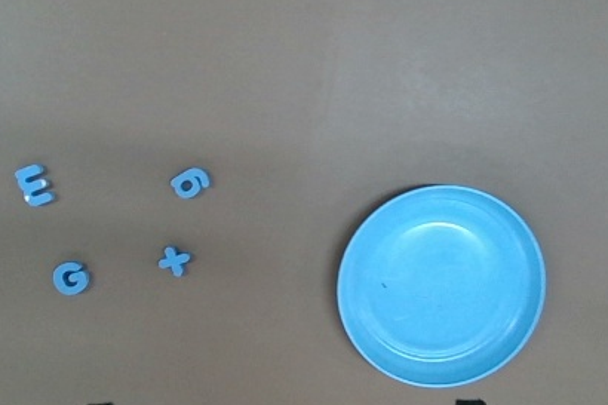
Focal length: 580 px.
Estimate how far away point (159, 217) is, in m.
0.548
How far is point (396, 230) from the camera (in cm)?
55.4
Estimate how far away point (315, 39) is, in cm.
53.0
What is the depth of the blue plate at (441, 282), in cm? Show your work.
Actual size ≈ 19.6 cm
Edges: (338, 286), (544, 286)
Size in pixels = 544 − 338 = 206 px
Distance from the camera = focal length × actual size / size in pixels = 580 × 19.6 / 206 = 55.2 cm
